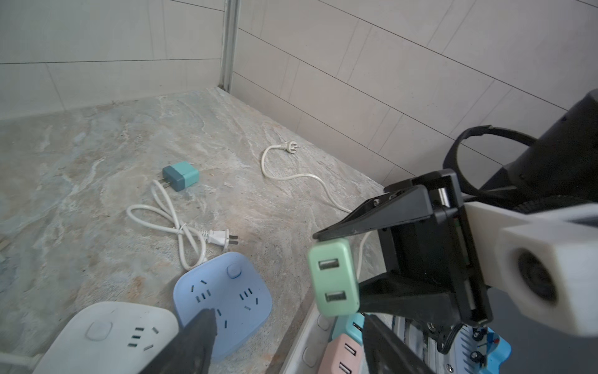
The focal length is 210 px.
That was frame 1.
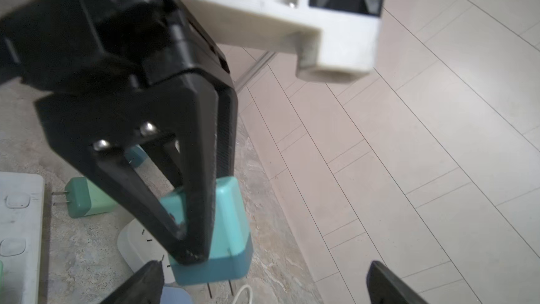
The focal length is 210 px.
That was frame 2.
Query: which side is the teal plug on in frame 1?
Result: left
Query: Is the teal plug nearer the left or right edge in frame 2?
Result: left
